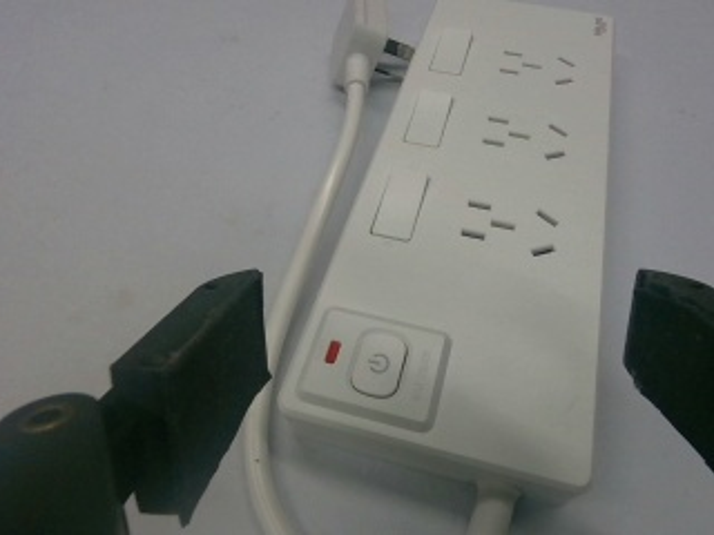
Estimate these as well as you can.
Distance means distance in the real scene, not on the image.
distance from point <297, 179> to point <70, 108> is roughly 123mm
From the lens, point <18, 210> is about 210mm away.
The scene depth at point <570, 270> is 149mm.
The estimated depth of point <56, 297> from the camera is 187mm.
From the lens, point <297, 179> is about 209mm away.
Relative to the camera, point <543, 130> sits at a depth of 181mm.
The depth of point <70, 108> is 243mm.
A string stretched from point <56, 297> to point <543, 130> would measure 192mm.
